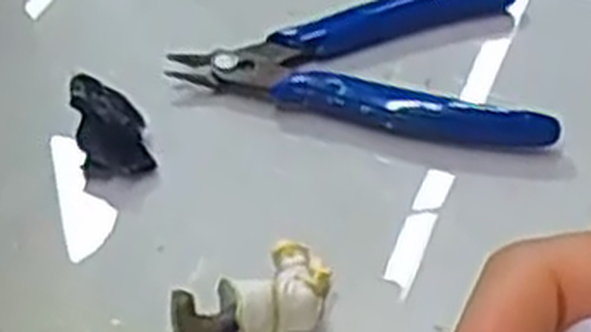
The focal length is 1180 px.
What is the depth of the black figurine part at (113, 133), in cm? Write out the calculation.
Opposite edges: (86, 73), (111, 180)
Real size ≈ 3.3 cm
Apparent size = √((111 - 86)² + (180 - 73)²) = 110 px
Depth = focal length × real size / apparent size = 1180 × 3.3 / 110 = 35.4 cm
